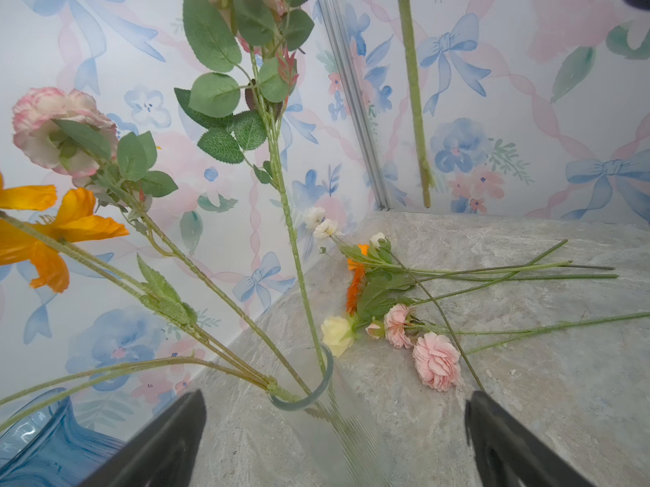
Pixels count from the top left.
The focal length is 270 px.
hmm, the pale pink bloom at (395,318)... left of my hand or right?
right
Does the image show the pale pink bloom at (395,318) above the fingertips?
yes
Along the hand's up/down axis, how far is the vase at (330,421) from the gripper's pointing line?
down 6.7 inches
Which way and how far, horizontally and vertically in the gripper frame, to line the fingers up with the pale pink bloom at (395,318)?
right 4.3 inches, down 8.5 inches
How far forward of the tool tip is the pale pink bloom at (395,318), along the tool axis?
11.8 inches
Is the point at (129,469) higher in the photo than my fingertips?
no
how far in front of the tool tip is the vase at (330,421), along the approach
4.1 inches
